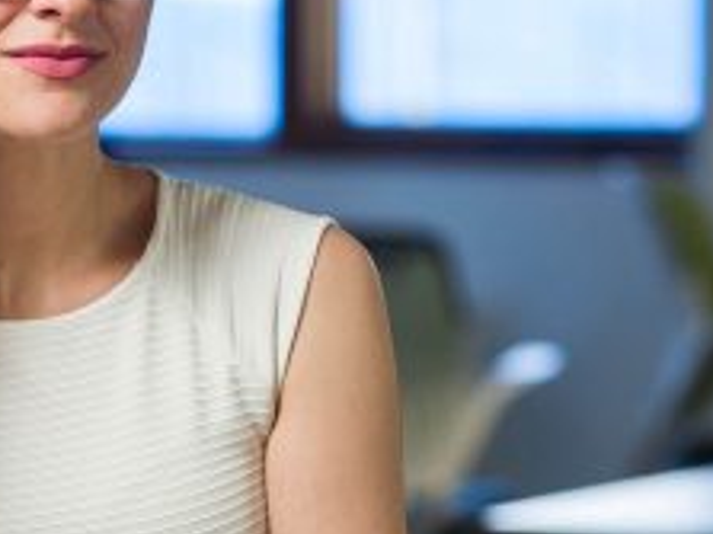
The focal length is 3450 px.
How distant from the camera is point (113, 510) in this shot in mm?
2174

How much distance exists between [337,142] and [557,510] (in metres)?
4.96

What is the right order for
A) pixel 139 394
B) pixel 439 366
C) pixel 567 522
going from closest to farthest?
pixel 139 394
pixel 567 522
pixel 439 366

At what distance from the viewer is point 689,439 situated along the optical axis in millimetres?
7002

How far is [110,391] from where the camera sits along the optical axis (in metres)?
2.19

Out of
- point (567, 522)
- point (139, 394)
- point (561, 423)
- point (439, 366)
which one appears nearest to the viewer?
point (139, 394)

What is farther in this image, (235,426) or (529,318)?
(529,318)

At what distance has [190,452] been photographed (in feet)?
7.18

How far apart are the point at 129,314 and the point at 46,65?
226 millimetres

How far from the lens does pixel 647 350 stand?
820 centimetres

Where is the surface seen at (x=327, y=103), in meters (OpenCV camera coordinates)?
(-0.07, -0.41, 8.61)

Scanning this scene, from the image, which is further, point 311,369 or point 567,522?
point 567,522

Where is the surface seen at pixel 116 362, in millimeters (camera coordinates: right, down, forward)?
(-153, 61, 2198)

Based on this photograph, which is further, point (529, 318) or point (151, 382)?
point (529, 318)

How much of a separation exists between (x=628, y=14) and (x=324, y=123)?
821 mm

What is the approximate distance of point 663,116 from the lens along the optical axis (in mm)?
8341

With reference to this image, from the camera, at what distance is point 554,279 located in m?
8.28

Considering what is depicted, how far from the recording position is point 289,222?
2273 mm

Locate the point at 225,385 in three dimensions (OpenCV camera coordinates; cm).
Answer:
(-8, 8, 220)

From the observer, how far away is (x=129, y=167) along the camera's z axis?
2306 millimetres

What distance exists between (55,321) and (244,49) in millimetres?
6479

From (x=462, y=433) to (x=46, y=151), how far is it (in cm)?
420

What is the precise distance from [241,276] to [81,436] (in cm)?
16
